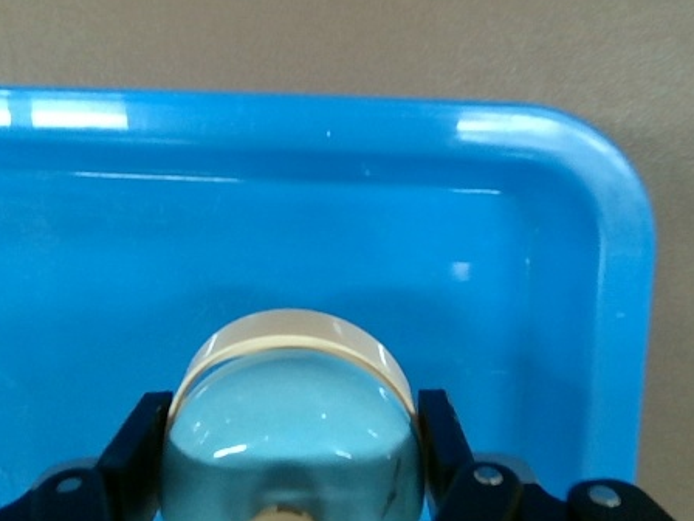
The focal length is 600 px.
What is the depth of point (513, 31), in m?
0.18
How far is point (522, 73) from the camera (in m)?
0.18
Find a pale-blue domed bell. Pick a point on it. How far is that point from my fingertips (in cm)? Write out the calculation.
Where the fingertips would meet: pixel (293, 414), depth ≈ 16.4 cm
Pale-blue domed bell: pixel (292, 434), depth ≈ 11.6 cm
Forward = object depth - fingertip depth = 11.6 - 16.4 = -4.8 cm
Right of the fingertips ≈ 0.3 cm
Down from the fingertips ≈ -1.4 cm
Distance = √(forward² + right² + down²) = √((-4.8)² + 0.3² + (-1.4)²) = 5.0 cm
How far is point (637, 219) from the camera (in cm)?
15.0
